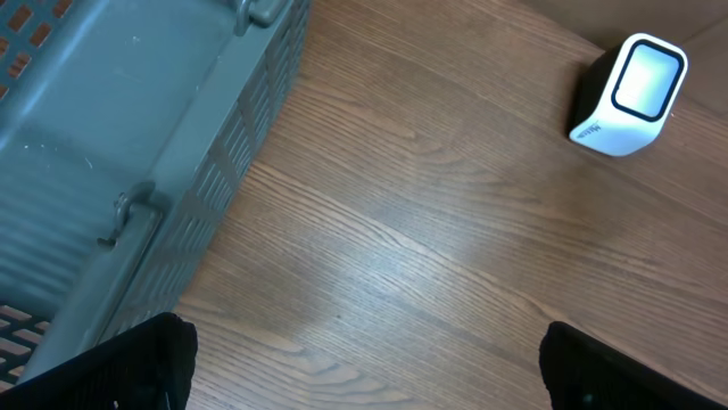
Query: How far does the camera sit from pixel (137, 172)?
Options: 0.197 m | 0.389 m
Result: 0.389 m
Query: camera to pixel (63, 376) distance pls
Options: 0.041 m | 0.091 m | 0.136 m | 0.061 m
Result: 0.061 m
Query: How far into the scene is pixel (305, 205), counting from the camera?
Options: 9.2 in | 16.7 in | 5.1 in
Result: 16.7 in
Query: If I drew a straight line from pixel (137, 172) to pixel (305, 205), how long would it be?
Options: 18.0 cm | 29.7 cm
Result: 18.0 cm
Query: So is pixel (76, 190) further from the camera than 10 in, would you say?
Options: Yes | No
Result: Yes
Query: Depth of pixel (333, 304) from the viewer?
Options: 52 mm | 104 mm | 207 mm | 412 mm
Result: 412 mm
